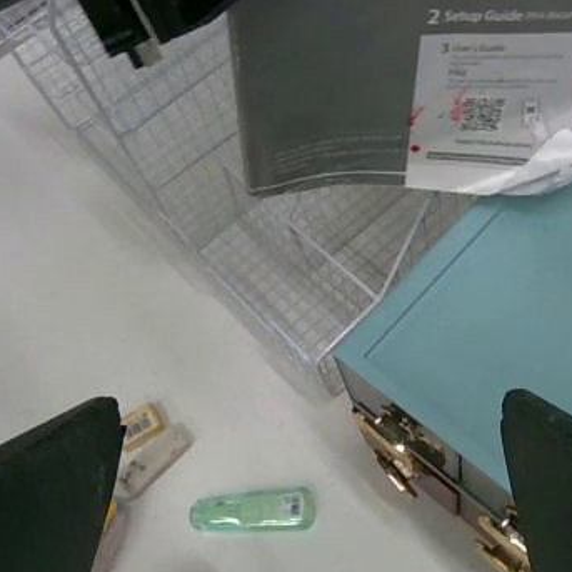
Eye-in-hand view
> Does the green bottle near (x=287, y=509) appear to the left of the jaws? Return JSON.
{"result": true}
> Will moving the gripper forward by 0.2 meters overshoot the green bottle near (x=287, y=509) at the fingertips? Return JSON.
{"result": true}
